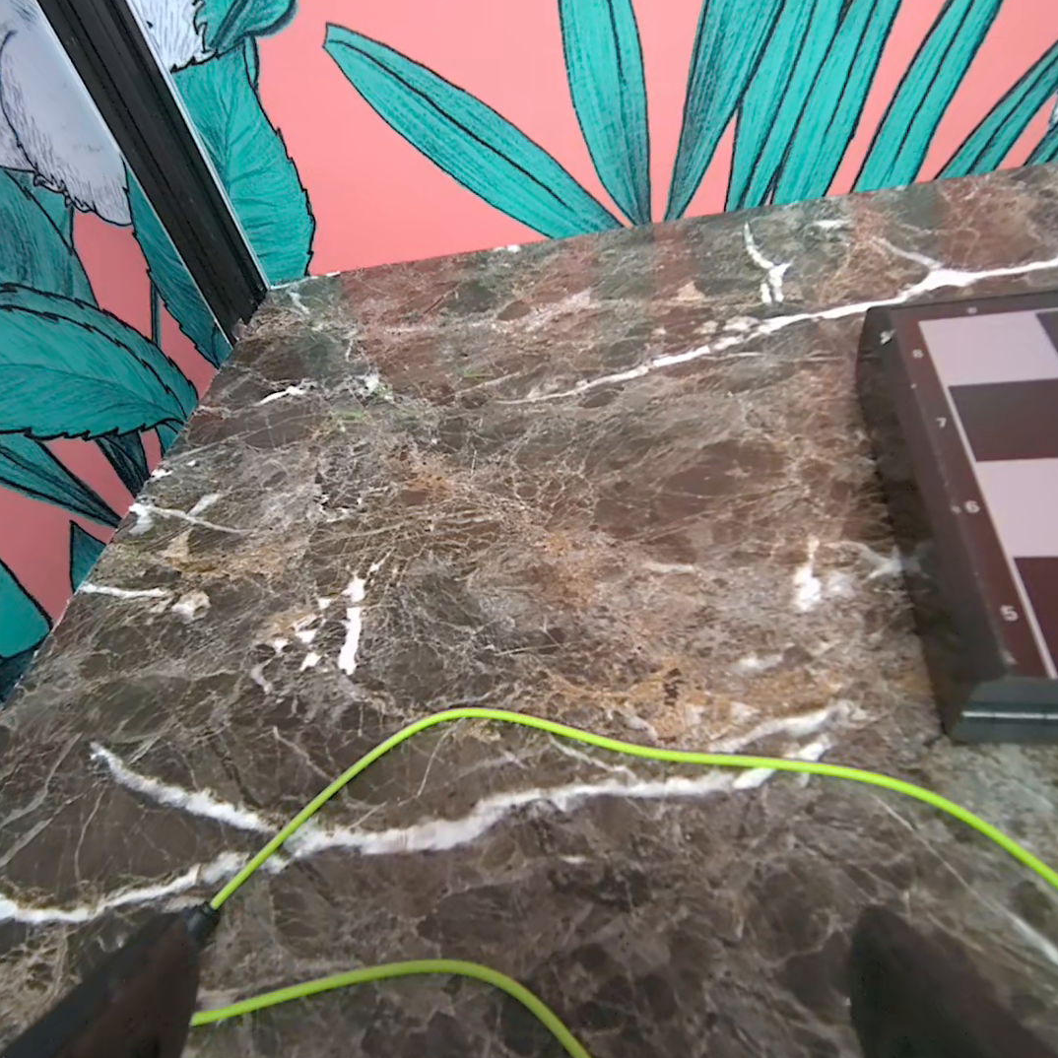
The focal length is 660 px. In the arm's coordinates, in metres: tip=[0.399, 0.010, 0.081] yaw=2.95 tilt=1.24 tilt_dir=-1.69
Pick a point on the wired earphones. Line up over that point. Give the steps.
Wired earphones: at (614, 748)
Spot straight below the gripper: (577, 1038)
Gap right in the image ≈ 0.013 m
Gap up in the image ≈ 0.062 m
Image right, in the arm's axes = (cos(yaw), sin(yaw)) = (cos(2.95), sin(2.95)) = (-0.982, 0.190)
Image up, in the arm's axes = (-sin(yaw), cos(yaw)) = (-0.190, -0.982)
Move = gap right · image right + gap up · image up = 0.013 · (-0.982, 0.190) + 0.062 · (-0.190, -0.982) = (-0.025, -0.058) m
Goal = tip + move = (0.399, 0.010) + (-0.025, -0.058) = (0.374, -0.048) m
Length of the move = √((-0.025)² + (-0.058)²) = 0.063 m
Lined up before the move (within 0.02 m)? 0.063 ≥ 0.02, so no
